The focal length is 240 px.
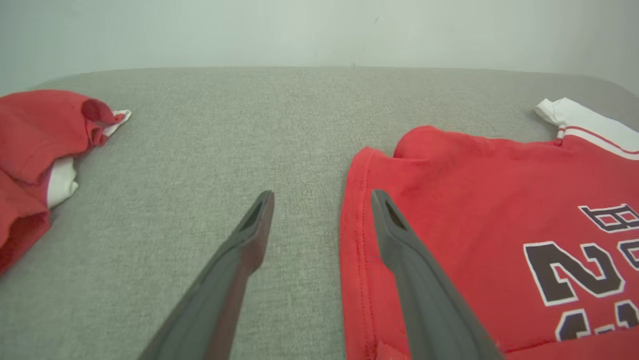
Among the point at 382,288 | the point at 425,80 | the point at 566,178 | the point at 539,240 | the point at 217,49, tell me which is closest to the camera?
the point at 382,288

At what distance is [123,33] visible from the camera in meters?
0.452

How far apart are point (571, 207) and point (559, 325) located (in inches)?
4.30

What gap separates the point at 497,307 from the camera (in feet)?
0.507

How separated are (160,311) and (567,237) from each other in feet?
0.985

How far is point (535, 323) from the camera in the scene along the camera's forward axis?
5.96 inches

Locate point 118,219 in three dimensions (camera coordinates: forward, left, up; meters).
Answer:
(0.170, 0.144, -0.021)

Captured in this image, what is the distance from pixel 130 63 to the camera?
49.3cm

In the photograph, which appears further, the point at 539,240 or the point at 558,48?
the point at 558,48

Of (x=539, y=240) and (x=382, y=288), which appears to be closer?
(x=382, y=288)

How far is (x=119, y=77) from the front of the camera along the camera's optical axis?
0.304m

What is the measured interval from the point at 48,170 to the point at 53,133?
3.2 cm

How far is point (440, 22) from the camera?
51.2 cm

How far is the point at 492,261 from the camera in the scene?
0.562 feet

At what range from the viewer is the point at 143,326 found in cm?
13.5

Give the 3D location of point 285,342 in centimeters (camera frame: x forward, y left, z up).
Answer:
(13.7, 1.9, -8.7)

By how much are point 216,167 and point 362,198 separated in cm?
12.3

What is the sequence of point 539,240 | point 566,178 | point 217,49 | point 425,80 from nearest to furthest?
point 539,240
point 566,178
point 425,80
point 217,49

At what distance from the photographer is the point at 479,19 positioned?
51.2cm

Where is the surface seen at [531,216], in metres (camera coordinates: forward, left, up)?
(0.196, -0.177, -0.022)

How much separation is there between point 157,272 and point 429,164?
0.213 m

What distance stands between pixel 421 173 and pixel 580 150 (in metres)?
0.193

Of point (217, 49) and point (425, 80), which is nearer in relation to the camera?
point (425, 80)
